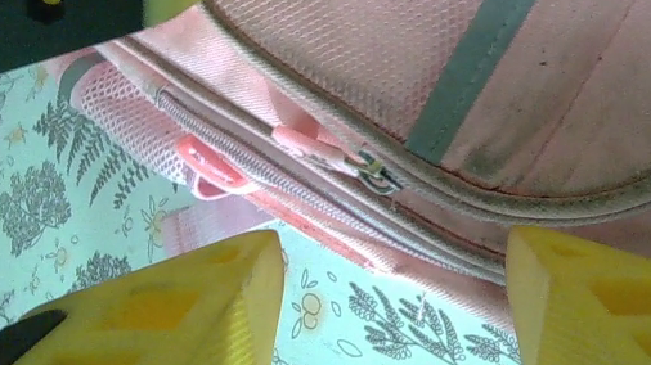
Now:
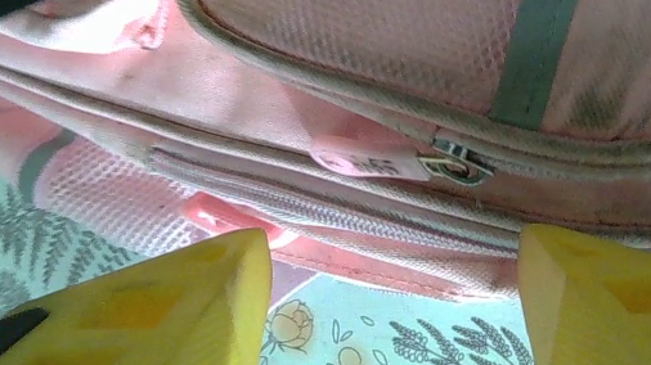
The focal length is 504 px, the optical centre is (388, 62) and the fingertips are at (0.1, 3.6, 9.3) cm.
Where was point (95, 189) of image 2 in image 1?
[118, 104]
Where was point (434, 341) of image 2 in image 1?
[382, 306]
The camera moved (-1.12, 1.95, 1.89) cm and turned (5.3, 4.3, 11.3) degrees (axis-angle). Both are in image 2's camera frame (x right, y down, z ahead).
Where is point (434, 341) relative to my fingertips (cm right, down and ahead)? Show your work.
Same point in image 1: (382, 306)
Lens distortion: small
Corrected for the turn = (382, 306) rotated by (-5.3, -4.3, -11.3) degrees = (398, 366)
Parallax in x = 398 - 434 = -36 px
Pixels from centre = 398 - 388 = 10 px
Depth = (focal length * move right - pixels from centre * move ahead) / parallax = (504 * (-1.12) - 10 * 1.89) / (-36) = (-564.48 - 18.9) / (-36) = -583.38 / (-36) = 16.2 cm
Right of the camera = (x - centre x) * depth / focal length = (434 - 388) * 16.2 / 504 = 1.5 cm
Down from the camera = (y - centre y) * depth / focal length = (341 - 62) * 16.2 / 504 = 9.0 cm
Offset = (right, down, depth) - fingertips = (1.5, 9.0, 16.2) - (0.1, 3.6, 9.3) = (1.4, 5.4, 6.9) cm
Would the fingertips close on that exact spot? no
